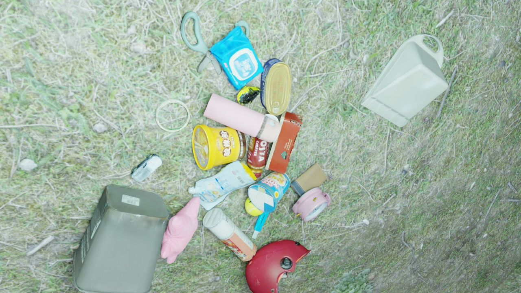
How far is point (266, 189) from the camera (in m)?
1.071
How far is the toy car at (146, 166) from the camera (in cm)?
98.5
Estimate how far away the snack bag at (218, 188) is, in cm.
107.7
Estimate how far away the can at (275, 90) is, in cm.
100.5
